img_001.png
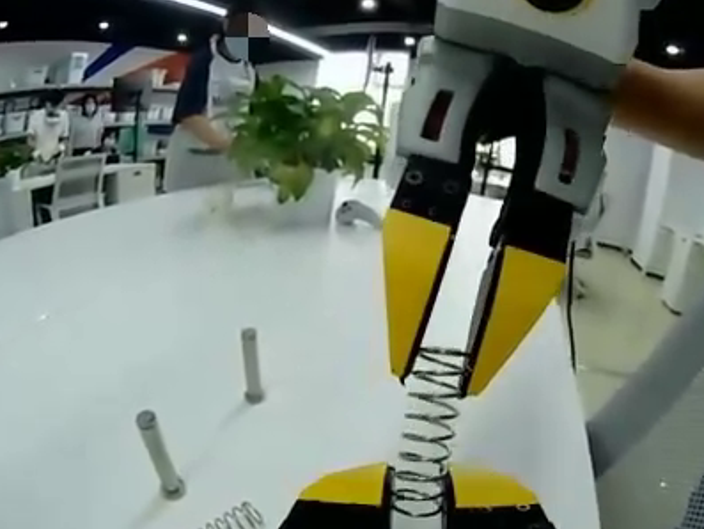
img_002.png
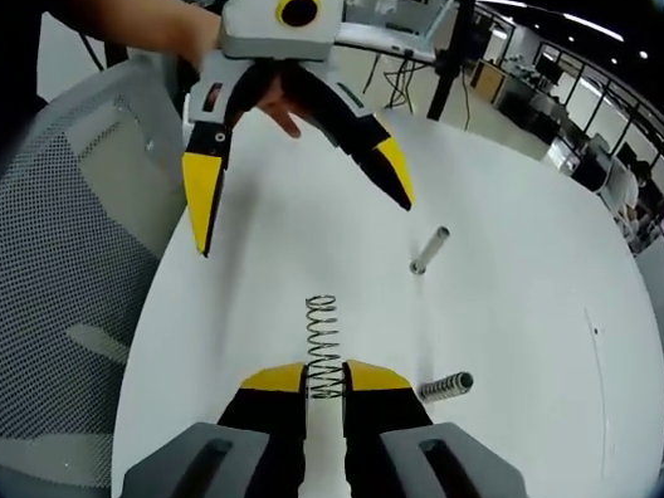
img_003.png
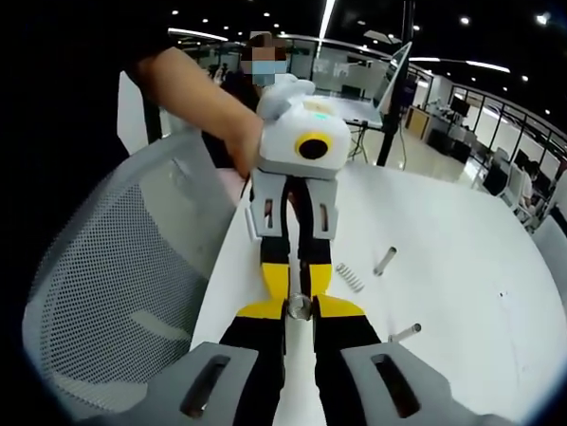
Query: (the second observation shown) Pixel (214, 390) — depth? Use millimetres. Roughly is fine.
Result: 160 mm
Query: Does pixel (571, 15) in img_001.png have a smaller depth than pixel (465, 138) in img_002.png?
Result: yes
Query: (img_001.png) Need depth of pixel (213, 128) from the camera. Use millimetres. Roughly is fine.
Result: 1310 mm
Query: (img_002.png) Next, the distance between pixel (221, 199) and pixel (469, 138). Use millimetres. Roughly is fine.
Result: 530 mm
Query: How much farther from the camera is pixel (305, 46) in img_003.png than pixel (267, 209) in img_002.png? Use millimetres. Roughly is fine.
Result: 3855 mm
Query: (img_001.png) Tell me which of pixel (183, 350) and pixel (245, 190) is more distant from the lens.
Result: pixel (245, 190)
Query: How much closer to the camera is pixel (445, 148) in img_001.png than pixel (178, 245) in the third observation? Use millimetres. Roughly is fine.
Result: 130 mm
